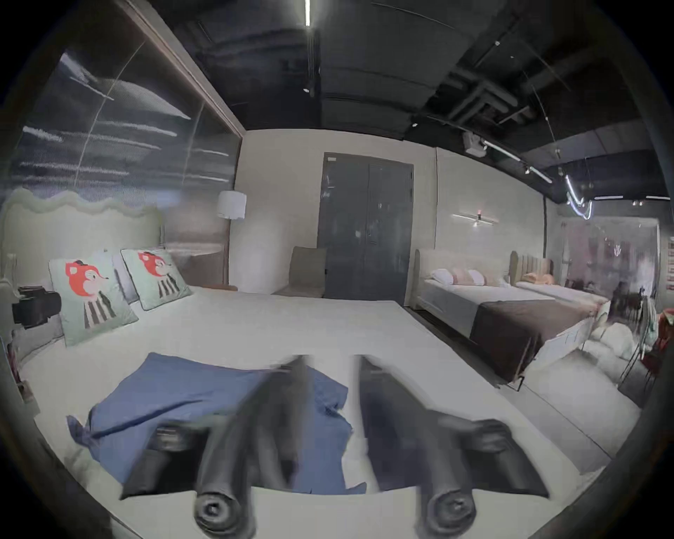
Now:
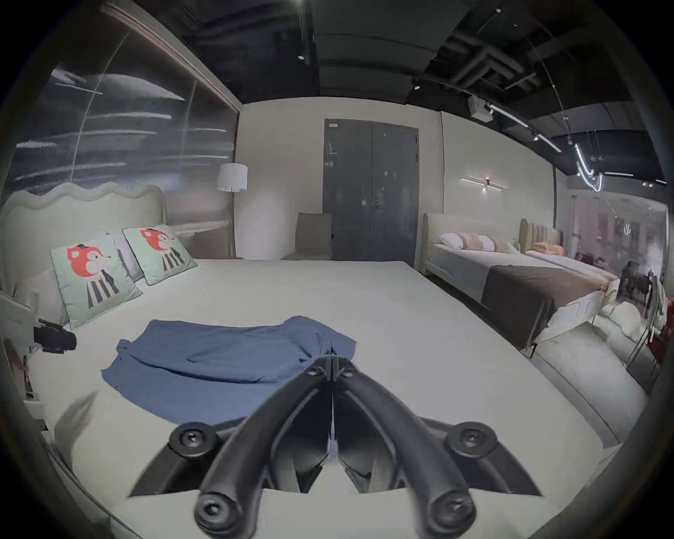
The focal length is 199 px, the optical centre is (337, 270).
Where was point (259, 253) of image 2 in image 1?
[253, 281]
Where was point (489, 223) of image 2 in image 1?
[479, 257]
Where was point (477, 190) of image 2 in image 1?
[469, 225]
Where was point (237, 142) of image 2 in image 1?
[238, 167]
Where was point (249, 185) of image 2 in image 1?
[247, 213]
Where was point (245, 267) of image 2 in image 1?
[240, 300]
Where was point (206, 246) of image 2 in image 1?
[200, 268]
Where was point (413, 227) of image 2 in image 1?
[405, 261]
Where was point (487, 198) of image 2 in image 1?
[478, 232]
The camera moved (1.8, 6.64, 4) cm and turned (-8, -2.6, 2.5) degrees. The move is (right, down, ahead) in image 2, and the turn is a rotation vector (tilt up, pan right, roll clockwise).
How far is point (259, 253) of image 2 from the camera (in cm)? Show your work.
In image 1: (253, 281)
Lens distortion: small
Without the rotation = (253, 281) rotated by (8, 2.6, -2.5) degrees = (263, 257)
Shift in x = 263 − 259 = 4 px, too small to triangulate
Estimated depth ≈ 282.7 cm
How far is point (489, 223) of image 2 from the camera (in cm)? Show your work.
In image 1: (479, 257)
Lens distortion: too large to triangulate
Estimated depth ≈ 267.2 cm
